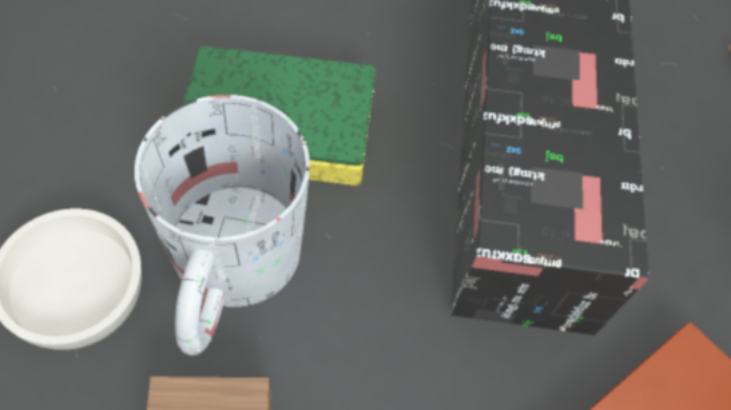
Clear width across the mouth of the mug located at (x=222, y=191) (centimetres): 7.3
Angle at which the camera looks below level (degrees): 59
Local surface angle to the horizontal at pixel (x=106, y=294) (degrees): 0
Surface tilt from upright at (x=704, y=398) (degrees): 90
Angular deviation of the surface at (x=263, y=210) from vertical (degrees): 90
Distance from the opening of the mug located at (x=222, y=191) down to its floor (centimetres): 7.1
